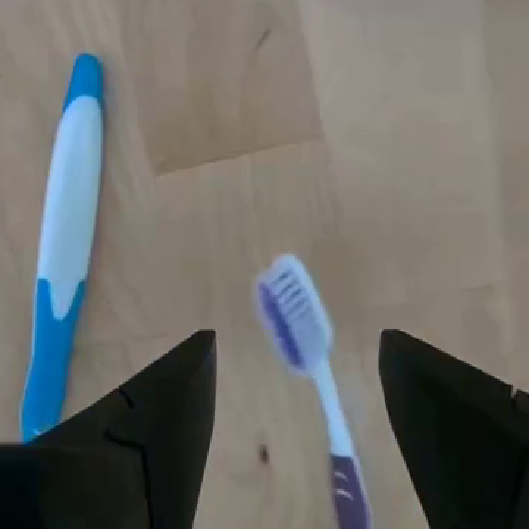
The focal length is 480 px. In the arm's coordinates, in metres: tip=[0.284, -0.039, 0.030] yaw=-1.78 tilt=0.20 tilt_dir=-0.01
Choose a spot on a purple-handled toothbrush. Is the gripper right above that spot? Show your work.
Purple-handled toothbrush: at (304, 360)
Spot straight below the gripper: (292, 311)
Error right in the image ≈ 0.003 m
Error up in the image ≈ -0.016 m
Image right, in the arm's axes = (cos(yaw), sin(yaw)) = (cos(-1.78), sin(-1.78)) = (-0.208, -0.978)
Image up, in the arm's axes = (-sin(yaw), cos(yaw)) = (0.978, -0.208)
Move = error right * image right + error up * image up = 0.003 * (-0.208, -0.978) + (-0.016) * (0.978, -0.208) = (-0.016, 0.000) m
New position = tip + move = (0.284, -0.039) + (-0.016, 0.000) = (0.268, -0.039) m
Length of the move = sqrt((-0.016)^2 + 0.000^2) = 0.016 m
Lined up (within 0.02 m)? 0.016 < 0.02, so yes
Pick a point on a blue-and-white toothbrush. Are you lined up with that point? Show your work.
Blue-and-white toothbrush: at (62, 234)
Spot straight below the gripper: (292, 311)
Error right in the image ≈ -0.064 m
Error up in the image ≈ 0.024 m
Image right, in the arm's axes = (cos(yaw), sin(yaw)) = (cos(-1.78), sin(-1.78)) = (-0.208, -0.978)
Image up, in the arm's axes = (-sin(yaw), cos(yaw)) = (0.978, -0.208)
Move = error right * image right + error up * image up = -0.064 * (-0.208, -0.978) + 0.024 * (0.978, -0.208) = (0.037, 0.058) m
New position = tip + move = (0.284, -0.039) + (0.037, 0.058) = (0.321, 0.019) m
Length of the move = sqrt(0.037^2 + 0.058^2) = 0.069 m
Lined up (within 0.02 m)? 0.069 >= 0.02, so no
